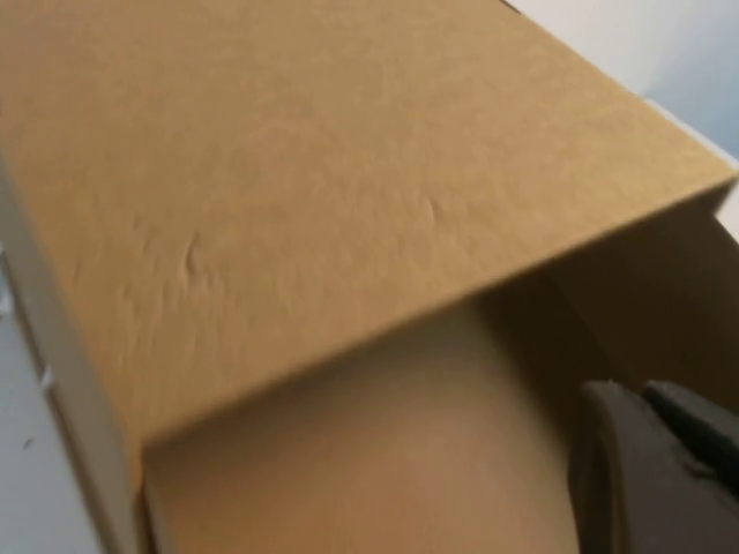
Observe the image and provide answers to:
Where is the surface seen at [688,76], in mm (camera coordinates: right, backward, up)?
(380, -820, 244)

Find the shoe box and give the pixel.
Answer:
(348, 196)

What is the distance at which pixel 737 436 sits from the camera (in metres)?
0.095

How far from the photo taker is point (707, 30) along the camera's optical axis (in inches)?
30.73

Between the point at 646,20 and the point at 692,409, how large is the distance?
72.6 cm

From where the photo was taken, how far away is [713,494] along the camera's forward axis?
0.084 meters

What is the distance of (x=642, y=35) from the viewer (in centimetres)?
73.4

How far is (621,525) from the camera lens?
0.258 ft

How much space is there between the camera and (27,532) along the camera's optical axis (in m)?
0.313

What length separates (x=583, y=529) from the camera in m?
0.109

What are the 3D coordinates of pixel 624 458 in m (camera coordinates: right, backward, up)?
(0.034, -0.091, -0.022)

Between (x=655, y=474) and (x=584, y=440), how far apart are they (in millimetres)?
24

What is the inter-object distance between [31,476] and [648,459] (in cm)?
31.5

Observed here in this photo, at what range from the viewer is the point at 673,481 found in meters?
0.086

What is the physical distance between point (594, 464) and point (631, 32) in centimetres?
72.4
